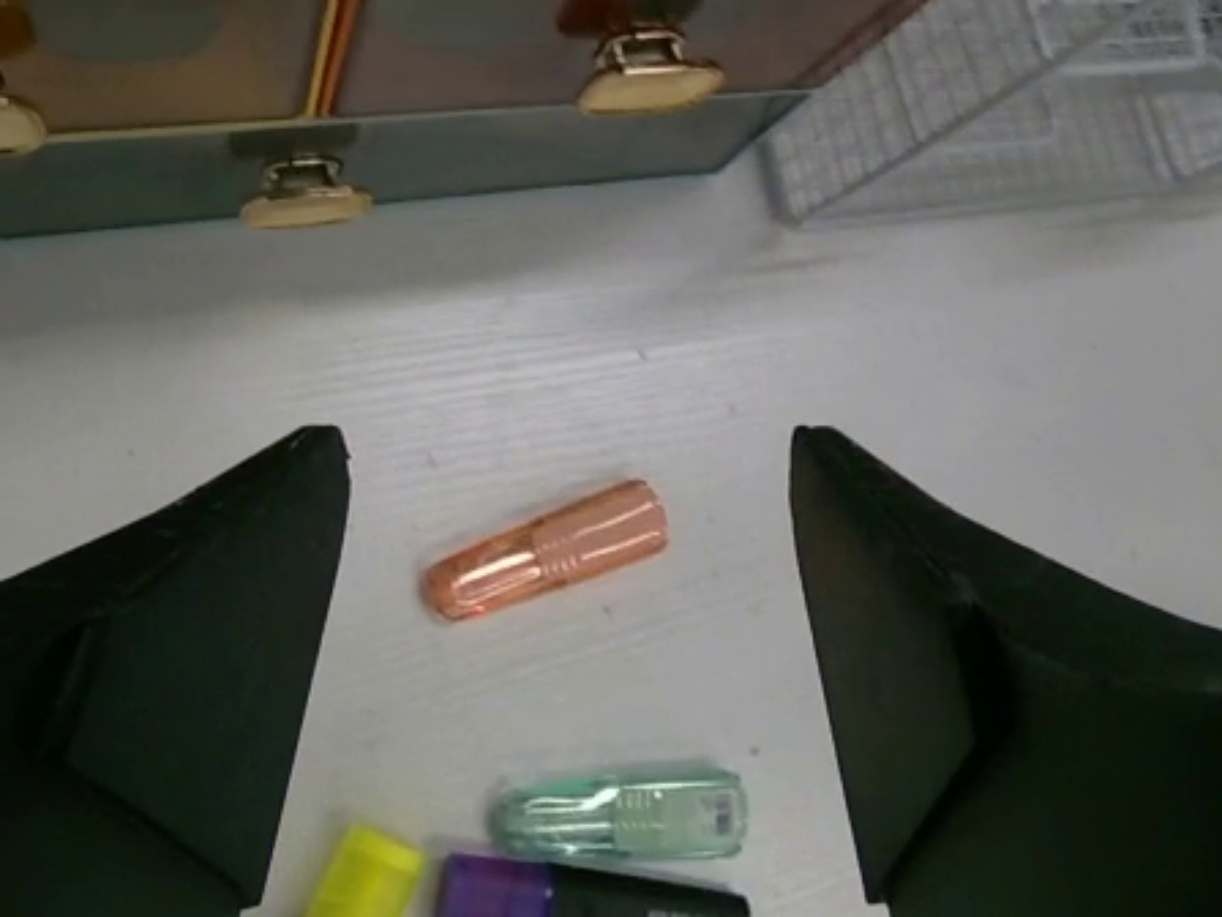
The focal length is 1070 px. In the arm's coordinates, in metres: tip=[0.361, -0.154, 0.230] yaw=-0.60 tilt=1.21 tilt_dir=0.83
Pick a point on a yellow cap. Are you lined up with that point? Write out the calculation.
Yellow cap: at (355, 910)
Spot straight below the gripper: (364, 567)
Gap right in the picture ≈ 0.001 m
Gap up in the picture ≈ -0.099 m
Picture right, in the arm's axes = (cos(yaw), sin(yaw)) = (cos(-0.60), sin(-0.60)) = (0.825, -0.565)
Picture up, in the arm's axes = (-sin(yaw), cos(yaw)) = (0.565, 0.825)
Move = gap right · picture right + gap up · picture up = 0.001 · (0.825, -0.565) + (-0.099) · (0.565, 0.825) = (-0.055, -0.082) m
Target = tip + move = (0.361, -0.154) + (-0.055, -0.082) = (0.306, -0.236) m
Distance to move = √((-0.055)² + (-0.082)²) = 0.099 m
Lined up (within 0.02 m)? 0.099 ≥ 0.02, so no
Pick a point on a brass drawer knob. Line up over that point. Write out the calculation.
Brass drawer knob: at (301, 195)
Spot straight below the gripper: (364, 567)
Gap right in the picture ≈ -0.031 m
Gap up in the picture ≈ 0.101 m
Picture right, in the arm's axes = (cos(yaw), sin(yaw)) = (cos(-0.60), sin(-0.60)) = (0.825, -0.565)
Picture up, in the arm's axes = (-sin(yaw), cos(yaw)) = (0.565, 0.825)
Move = gap right · picture right + gap up · picture up = -0.031 · (0.825, -0.565) + 0.101 · (0.565, 0.825) = (0.031, 0.101) m
Target = tip + move = (0.361, -0.154) + (0.031, 0.101) = (0.392, -0.053) m
Distance to move = √(0.031² + 0.101²) = 0.106 m
Lined up before moving (within 0.02 m)? 0.106 ≥ 0.02, so no
